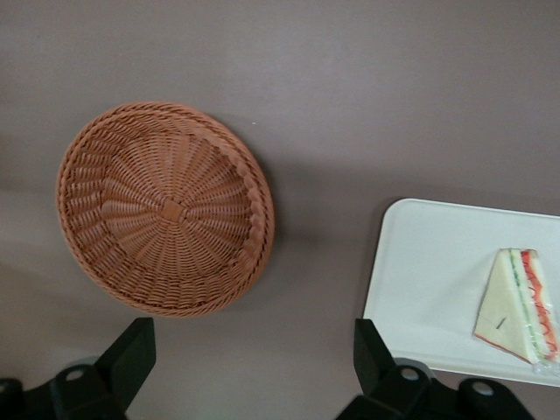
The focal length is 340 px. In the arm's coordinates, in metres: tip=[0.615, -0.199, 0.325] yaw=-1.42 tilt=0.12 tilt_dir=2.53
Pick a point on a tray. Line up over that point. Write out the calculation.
Tray: pixel (429, 272)
Where the gripper would land: (291, 194)
Offset right in the image ≈ 0.199 m
Offset up in the image ≈ -0.114 m
Image right, in the arm's axes = (cos(yaw), sin(yaw)) = (cos(-1.42), sin(-1.42)) = (0.150, -0.989)
Image up, in the arm's axes = (-sin(yaw), cos(yaw)) = (0.989, 0.150)
Move = offset right × image right + offset up × image up = 0.199 × (0.150, -0.989) + (-0.114) × (0.989, 0.150) = (-0.083, -0.214) m
Goal = tip + move = (0.615, -0.199) + (-0.083, -0.214) = (0.532, -0.413) m
Length of the move = √((-0.083)² + (-0.214)²) = 0.230 m
Lined up before the move (within 0.02 m)? 0.230 ≥ 0.02, so no
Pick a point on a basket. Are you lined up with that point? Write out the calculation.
Basket: pixel (164, 208)
Where the gripper would land: (291, 194)
Offset right in the image ≈ -0.182 m
Offset up in the image ≈ -0.019 m
Image right, in the arm's axes = (cos(yaw), sin(yaw)) = (cos(-1.42), sin(-1.42)) = (0.150, -0.989)
Image up, in the arm's axes = (-sin(yaw), cos(yaw)) = (0.989, 0.150)
Move = offset right × image right + offset up × image up = -0.182 × (0.150, -0.989) + (-0.019) × (0.989, 0.150) = (-0.046, 0.177) m
Goal = tip + move = (0.615, -0.199) + (-0.046, 0.177) = (0.569, -0.022) m
Length of the move = √((-0.046)² + 0.177²) = 0.183 m
Lined up (within 0.02 m)? 0.183 ≥ 0.02, so no
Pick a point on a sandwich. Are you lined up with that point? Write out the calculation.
Sandwich: pixel (519, 307)
Where the gripper would land: (291, 194)
Offset right in the image ≈ 0.293 m
Offset up in the image ≈ -0.133 m
Image right, in the arm's axes = (cos(yaw), sin(yaw)) = (cos(-1.42), sin(-1.42)) = (0.150, -0.989)
Image up, in the arm's axes = (-sin(yaw), cos(yaw)) = (0.989, 0.150)
Move = offset right × image right + offset up × image up = 0.293 × (0.150, -0.989) + (-0.133) × (0.989, 0.150) = (-0.088, -0.310) m
Goal = tip + move = (0.615, -0.199) + (-0.088, -0.310) = (0.527, -0.509) m
Length of the move = √((-0.088)² + (-0.310)²) = 0.322 m
Lined up (within 0.02 m)? 0.322 ≥ 0.02, so no
